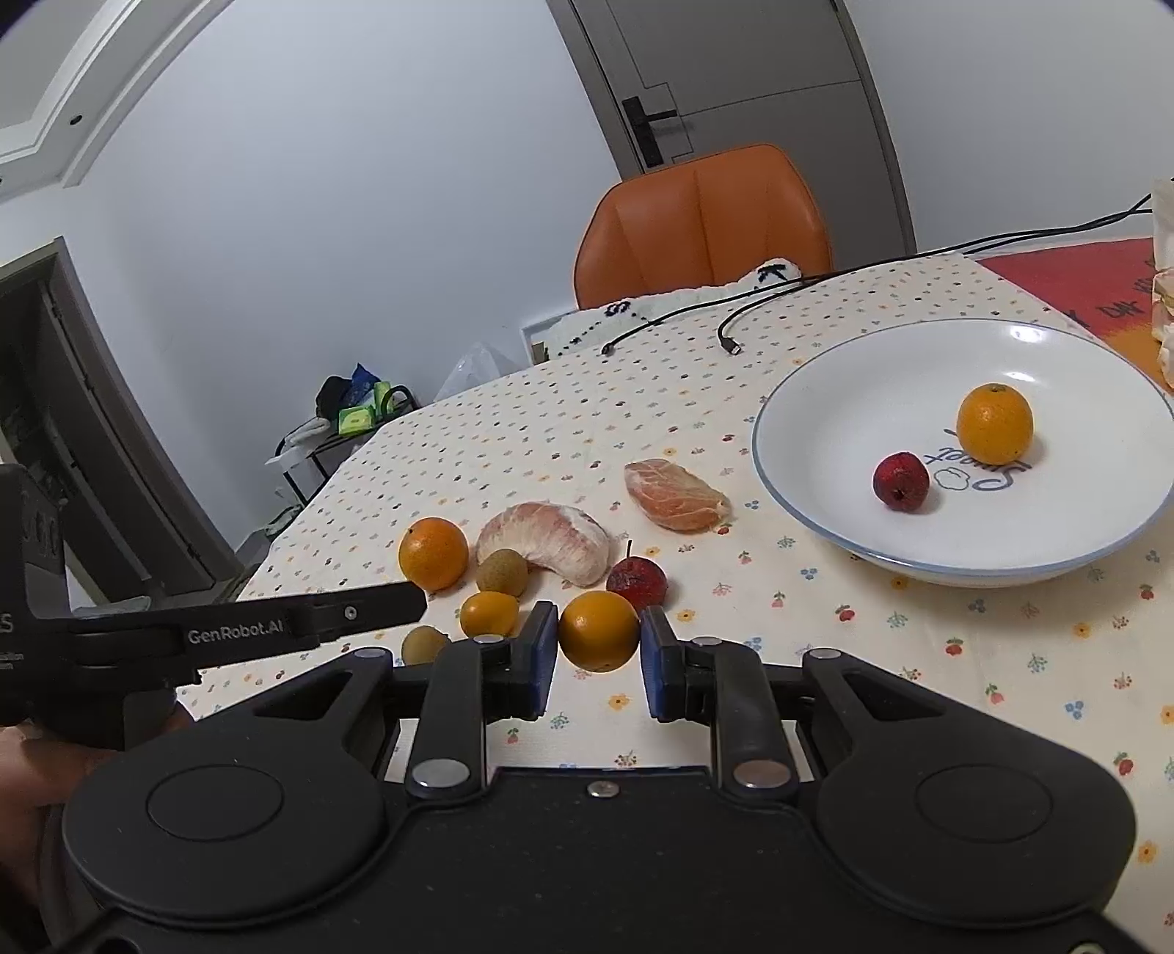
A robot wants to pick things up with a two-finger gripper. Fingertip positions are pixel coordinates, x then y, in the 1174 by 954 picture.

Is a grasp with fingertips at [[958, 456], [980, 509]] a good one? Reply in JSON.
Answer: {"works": false, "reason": "misses"}

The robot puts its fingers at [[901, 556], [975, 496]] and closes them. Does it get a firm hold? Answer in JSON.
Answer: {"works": false, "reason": "misses"}

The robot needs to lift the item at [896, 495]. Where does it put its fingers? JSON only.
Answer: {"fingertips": [[862, 525], [938, 473]]}

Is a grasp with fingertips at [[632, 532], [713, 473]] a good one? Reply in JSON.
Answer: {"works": true}

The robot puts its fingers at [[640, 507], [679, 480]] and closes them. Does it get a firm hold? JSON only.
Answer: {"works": false, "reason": "too_narrow"}

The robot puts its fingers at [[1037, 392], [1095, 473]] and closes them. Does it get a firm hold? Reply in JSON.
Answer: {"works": false, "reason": "misses"}

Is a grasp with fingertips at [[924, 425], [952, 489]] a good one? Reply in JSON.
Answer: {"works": false, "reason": "misses"}

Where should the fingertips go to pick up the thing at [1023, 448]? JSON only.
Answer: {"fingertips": [[934, 469], [1048, 420]]}

